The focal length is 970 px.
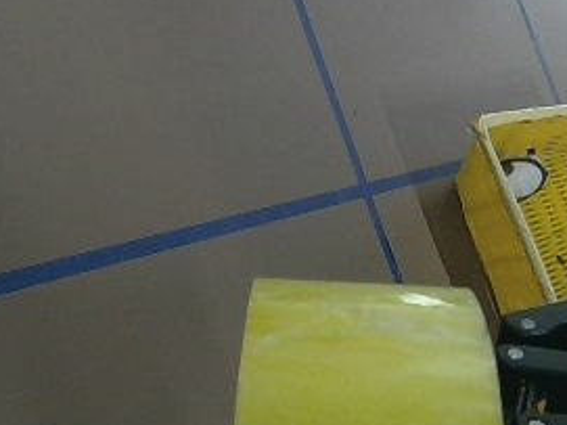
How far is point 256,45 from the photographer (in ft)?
2.18

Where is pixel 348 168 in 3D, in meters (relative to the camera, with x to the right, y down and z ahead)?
(0.046, -0.032, 0.701)

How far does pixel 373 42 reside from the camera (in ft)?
2.57

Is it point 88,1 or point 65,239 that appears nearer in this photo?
point 65,239

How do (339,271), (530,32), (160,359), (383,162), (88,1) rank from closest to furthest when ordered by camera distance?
(160,359)
(88,1)
(339,271)
(383,162)
(530,32)

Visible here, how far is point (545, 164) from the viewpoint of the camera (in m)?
0.84

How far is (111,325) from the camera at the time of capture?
49.8 centimetres

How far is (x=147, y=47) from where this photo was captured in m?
0.58

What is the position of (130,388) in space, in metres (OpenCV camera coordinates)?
(-0.078, 0.090, 0.495)

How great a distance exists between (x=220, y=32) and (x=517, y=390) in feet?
1.42

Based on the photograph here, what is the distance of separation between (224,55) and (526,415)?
1.430ft

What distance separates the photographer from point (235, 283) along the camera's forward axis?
0.58 meters

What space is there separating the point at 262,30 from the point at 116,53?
0.15 meters

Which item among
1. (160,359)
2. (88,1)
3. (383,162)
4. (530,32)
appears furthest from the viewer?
(530,32)

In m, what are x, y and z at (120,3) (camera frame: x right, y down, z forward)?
(-0.098, -0.126, 0.575)

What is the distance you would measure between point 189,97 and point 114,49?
6.0 cm

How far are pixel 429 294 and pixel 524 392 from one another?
4.7 centimetres

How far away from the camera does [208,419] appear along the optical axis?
0.53 metres

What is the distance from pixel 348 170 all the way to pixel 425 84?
0.16 metres

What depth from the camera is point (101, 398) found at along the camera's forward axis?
478 millimetres

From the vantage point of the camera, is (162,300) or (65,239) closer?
(65,239)

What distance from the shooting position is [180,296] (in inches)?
21.29

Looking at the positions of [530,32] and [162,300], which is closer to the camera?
[162,300]
